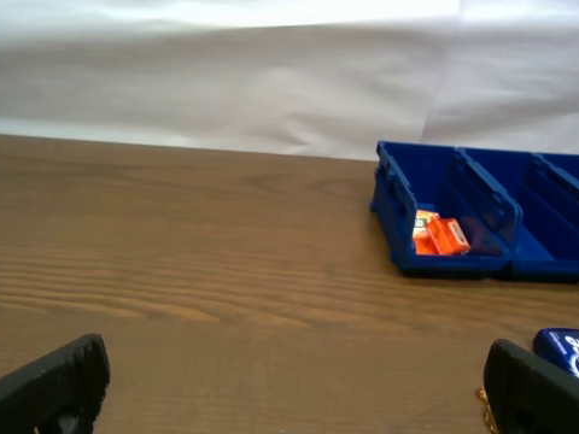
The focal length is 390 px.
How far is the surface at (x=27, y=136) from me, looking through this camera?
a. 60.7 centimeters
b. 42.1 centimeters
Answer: a
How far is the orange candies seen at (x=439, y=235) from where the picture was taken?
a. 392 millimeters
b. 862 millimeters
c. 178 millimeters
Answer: a
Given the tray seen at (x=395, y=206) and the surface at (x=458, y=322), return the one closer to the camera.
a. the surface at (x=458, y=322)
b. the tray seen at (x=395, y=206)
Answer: a
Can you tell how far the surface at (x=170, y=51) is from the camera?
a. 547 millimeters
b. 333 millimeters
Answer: a
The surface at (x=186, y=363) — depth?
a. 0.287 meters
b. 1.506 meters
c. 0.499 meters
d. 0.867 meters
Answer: a
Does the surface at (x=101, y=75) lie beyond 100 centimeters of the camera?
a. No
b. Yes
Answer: a
